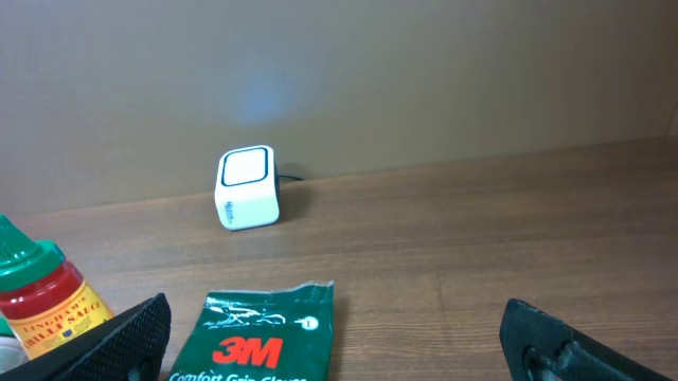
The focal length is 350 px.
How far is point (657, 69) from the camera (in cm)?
53.2
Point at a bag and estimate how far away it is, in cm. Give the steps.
Position in the image: (260, 339)
Edge pixels: (193, 331), (332, 331)
Size in pixels = 332 - 193 = 139 px
Real size: about 13.2 cm
Depth = focal length * real size / size in pixels = 350 * 13.2 / 139 = 33.2 cm
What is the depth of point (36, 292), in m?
0.217
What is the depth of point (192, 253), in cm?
47.9
